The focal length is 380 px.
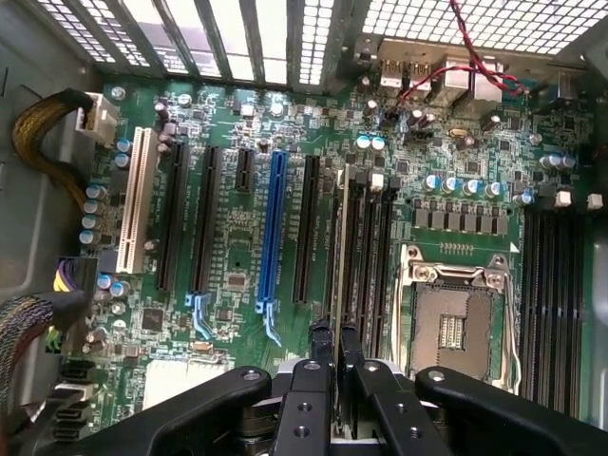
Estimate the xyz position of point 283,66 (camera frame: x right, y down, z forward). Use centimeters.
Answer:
(-1.1, -9.5, 21.2)

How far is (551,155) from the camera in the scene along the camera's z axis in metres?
0.23

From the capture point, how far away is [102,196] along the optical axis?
0.735 feet

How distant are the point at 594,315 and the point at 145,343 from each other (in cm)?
27.9

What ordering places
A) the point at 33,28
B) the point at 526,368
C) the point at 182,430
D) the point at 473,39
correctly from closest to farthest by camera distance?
the point at 182,430 → the point at 33,28 → the point at 473,39 → the point at 526,368

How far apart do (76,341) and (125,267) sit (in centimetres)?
5.2

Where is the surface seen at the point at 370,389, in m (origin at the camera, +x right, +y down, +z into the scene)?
(0.018, 0.041, 0.098)

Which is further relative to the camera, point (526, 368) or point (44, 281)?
point (526, 368)

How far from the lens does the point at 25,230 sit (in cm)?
18.9

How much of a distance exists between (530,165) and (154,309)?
255 mm

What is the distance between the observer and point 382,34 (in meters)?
0.21

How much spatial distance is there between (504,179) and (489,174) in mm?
10

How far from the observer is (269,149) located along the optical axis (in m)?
0.24

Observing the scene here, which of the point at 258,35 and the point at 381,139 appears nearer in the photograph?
the point at 258,35

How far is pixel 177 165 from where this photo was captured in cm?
22.1

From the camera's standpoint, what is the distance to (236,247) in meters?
0.23

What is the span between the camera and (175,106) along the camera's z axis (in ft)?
0.77
